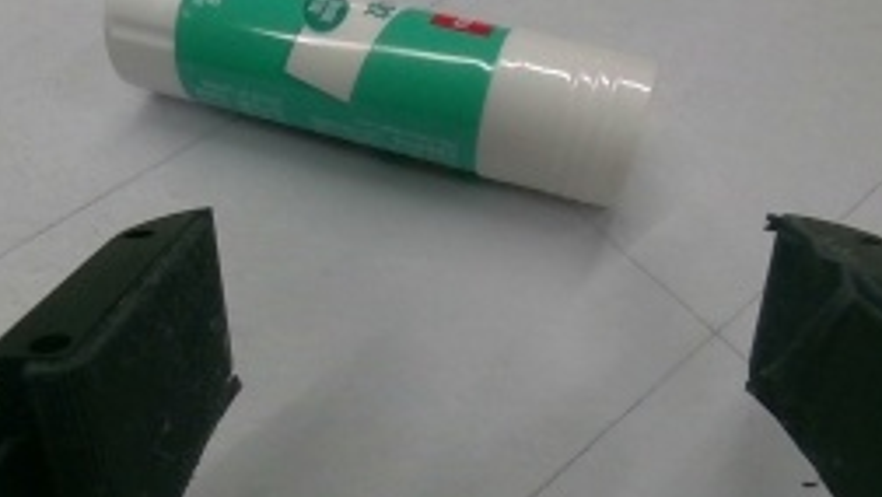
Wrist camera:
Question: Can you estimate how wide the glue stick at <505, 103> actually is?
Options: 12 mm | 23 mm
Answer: 23 mm

